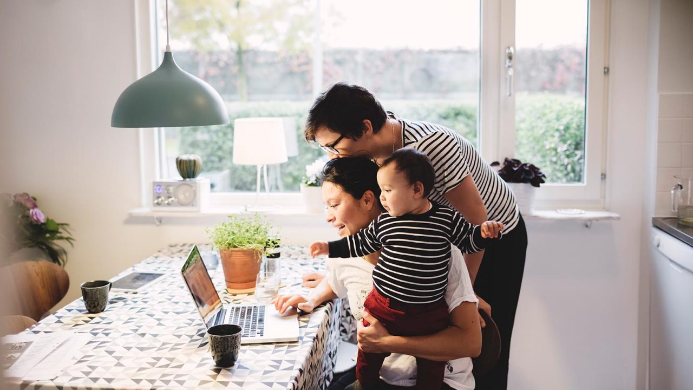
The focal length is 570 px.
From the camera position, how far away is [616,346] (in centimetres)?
278

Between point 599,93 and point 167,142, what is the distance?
7.13 ft

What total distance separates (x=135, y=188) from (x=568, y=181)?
2.16m

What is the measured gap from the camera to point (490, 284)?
198 centimetres

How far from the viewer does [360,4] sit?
2.88 meters

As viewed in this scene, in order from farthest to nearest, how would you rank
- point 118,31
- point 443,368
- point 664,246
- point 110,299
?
point 118,31 > point 664,246 > point 110,299 > point 443,368

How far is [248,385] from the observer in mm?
1351

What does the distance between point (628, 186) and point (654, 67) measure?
55cm

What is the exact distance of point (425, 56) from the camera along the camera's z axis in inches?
113

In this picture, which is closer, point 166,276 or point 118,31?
point 166,276

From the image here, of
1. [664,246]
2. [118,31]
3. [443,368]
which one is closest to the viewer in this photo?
[443,368]

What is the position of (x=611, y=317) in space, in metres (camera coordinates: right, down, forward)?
(1.28, 0.59, 2.77)

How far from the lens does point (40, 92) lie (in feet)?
9.47

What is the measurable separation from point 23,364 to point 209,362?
451mm

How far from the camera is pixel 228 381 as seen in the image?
4.50 ft

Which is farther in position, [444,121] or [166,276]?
[444,121]

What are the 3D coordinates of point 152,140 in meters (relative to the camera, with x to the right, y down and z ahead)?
(-0.99, -0.28, 2.92)

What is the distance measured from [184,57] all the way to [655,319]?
8.55 feet

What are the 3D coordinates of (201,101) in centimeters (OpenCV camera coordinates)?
(-46, -30, 183)

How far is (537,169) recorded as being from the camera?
2664 mm

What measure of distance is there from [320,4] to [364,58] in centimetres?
35

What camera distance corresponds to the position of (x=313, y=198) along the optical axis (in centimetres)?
276

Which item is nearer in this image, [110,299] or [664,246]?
[110,299]
